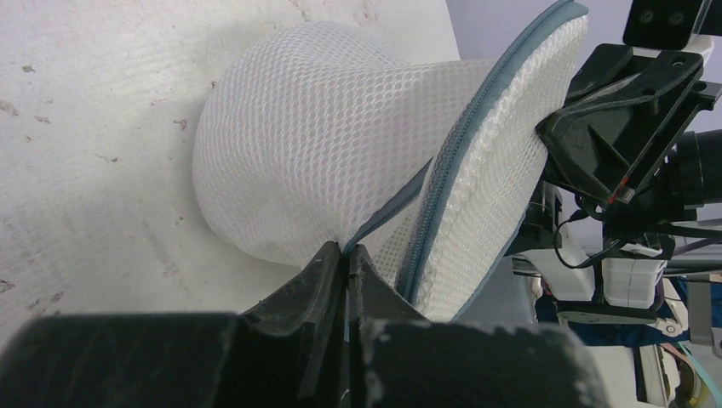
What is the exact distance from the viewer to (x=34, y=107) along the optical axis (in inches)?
6.47

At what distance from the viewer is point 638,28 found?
0.26 m

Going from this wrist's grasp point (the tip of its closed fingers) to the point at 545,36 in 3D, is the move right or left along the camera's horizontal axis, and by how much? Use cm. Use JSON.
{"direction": "right", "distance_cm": 8.0}

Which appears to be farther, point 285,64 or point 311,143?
point 285,64

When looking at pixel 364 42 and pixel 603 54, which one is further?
pixel 603 54

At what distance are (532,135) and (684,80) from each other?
0.403ft

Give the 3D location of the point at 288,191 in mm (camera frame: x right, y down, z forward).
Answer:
(-33, -8, 171)

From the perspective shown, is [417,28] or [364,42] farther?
[417,28]

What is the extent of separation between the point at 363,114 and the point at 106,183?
0.14 m

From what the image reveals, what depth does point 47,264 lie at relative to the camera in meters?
0.16

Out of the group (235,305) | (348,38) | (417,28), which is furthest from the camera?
(417,28)

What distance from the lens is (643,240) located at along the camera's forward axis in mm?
333

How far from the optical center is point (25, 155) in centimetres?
16.1

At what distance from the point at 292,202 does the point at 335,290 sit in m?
0.08

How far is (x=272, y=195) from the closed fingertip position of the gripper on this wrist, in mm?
54

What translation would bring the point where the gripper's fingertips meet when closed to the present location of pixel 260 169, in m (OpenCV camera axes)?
(-0.042, -0.036, 0.028)

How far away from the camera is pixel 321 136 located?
0.16 meters

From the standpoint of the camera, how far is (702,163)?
0.886 ft

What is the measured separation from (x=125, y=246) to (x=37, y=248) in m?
0.04

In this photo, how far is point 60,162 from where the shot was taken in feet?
0.56

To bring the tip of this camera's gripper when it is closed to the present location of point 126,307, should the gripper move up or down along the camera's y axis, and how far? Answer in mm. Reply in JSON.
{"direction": "down", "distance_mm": 34}

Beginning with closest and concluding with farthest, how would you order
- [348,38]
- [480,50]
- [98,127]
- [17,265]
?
[17,265]
[98,127]
[348,38]
[480,50]

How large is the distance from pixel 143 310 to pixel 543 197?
14.36 inches

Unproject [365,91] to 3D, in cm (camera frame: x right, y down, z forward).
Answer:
(0.3, -5.1, 15.9)

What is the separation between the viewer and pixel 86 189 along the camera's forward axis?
0.583 feet

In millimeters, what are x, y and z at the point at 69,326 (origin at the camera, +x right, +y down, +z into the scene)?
(-26, 11, 33)

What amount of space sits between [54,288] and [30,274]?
0.037ft
